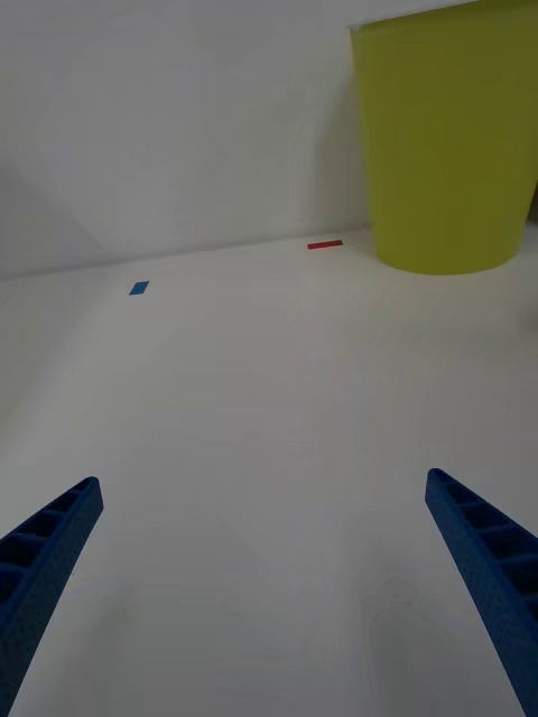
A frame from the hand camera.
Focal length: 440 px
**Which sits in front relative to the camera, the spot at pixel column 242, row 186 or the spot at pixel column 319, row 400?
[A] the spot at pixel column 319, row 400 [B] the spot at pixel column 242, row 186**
[A] the spot at pixel column 319, row 400

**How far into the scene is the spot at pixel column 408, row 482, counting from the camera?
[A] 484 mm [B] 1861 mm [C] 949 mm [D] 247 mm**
[D] 247 mm

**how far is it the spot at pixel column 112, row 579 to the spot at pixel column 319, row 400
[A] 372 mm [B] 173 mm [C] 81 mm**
[B] 173 mm

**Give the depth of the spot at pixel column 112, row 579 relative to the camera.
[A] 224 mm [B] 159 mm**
[A] 224 mm

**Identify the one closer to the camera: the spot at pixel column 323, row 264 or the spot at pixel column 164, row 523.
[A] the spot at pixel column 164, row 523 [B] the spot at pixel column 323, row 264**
[A] the spot at pixel column 164, row 523

